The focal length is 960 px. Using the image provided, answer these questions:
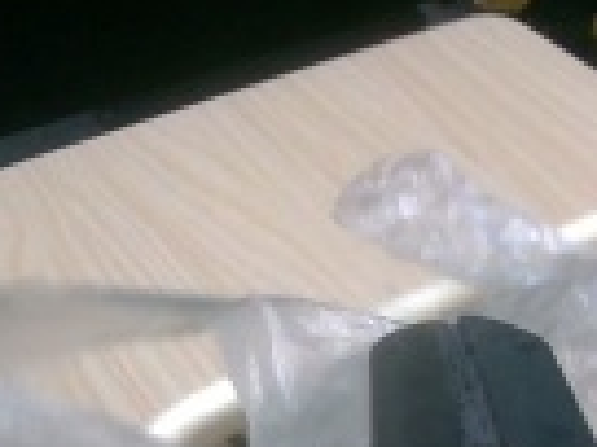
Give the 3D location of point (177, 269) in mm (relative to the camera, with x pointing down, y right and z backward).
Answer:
(22, -54, -444)

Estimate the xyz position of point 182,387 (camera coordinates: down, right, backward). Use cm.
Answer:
(6.8, -4.7, -39.1)

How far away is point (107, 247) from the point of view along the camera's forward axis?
46.0cm

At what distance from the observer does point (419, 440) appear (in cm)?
8.3

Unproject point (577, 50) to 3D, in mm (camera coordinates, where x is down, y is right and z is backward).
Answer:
(-301, 490, -1680)

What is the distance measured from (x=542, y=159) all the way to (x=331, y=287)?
0.14 m

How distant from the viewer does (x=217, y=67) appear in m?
1.42

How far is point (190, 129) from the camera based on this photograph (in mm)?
534

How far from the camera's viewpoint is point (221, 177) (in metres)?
0.50

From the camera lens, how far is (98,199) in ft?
1.61

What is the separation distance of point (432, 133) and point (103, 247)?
0.18m

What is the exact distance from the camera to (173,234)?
466mm

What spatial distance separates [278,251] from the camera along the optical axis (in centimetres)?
45.3

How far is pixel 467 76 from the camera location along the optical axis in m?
0.56
